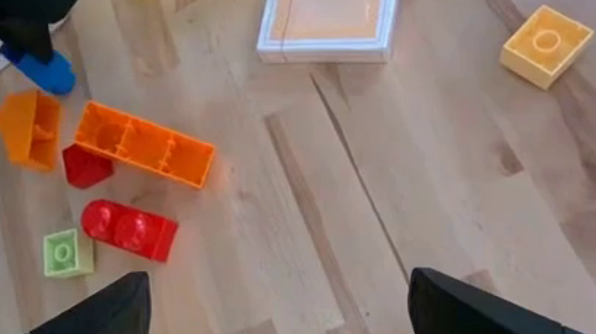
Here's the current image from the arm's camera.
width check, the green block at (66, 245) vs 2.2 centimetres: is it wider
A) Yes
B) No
A

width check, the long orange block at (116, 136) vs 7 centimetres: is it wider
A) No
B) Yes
A

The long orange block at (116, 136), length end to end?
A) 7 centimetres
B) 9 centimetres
B

